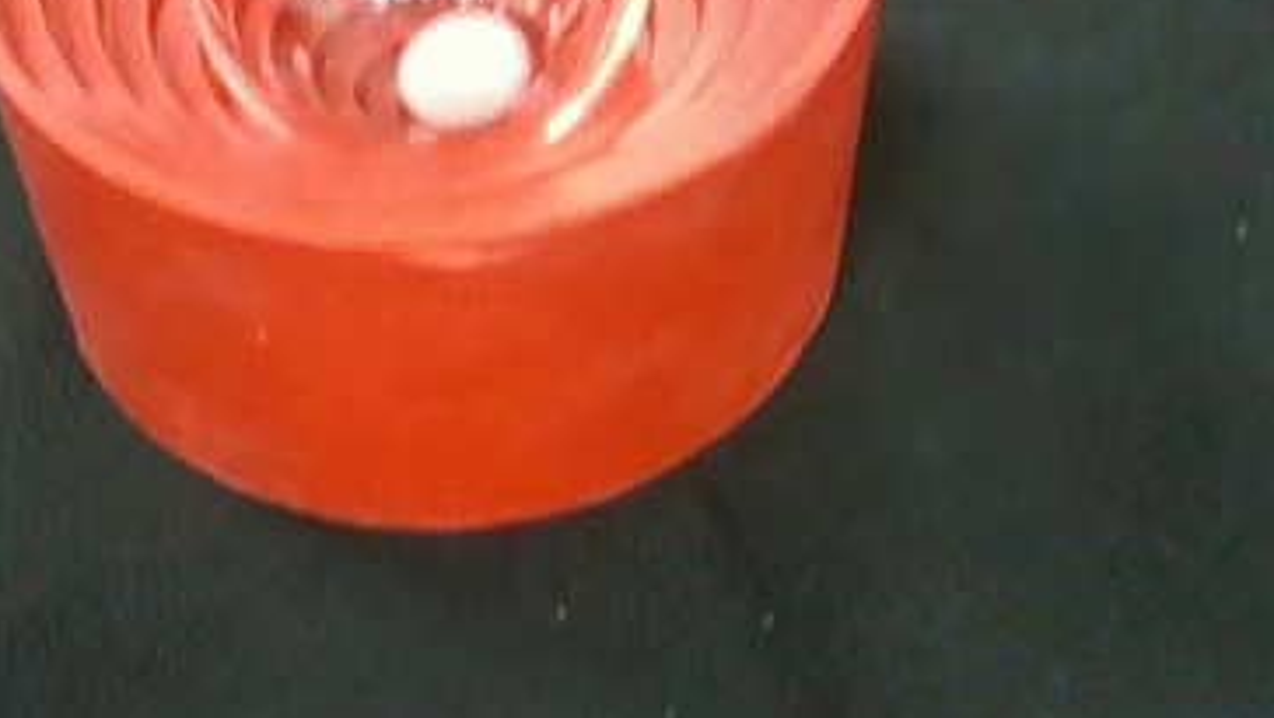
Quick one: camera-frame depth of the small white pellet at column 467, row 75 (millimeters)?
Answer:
about 205mm
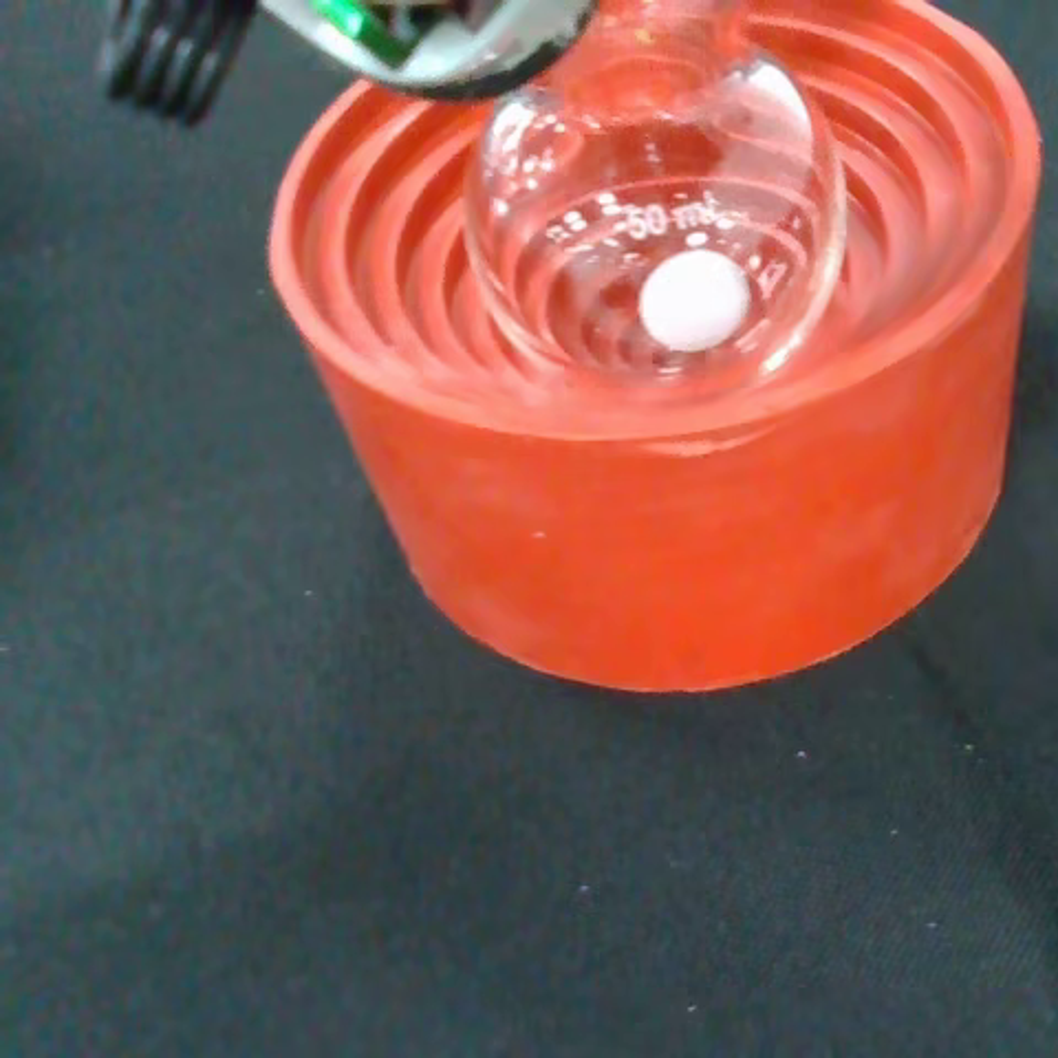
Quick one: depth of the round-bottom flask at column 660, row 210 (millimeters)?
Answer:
about 156mm
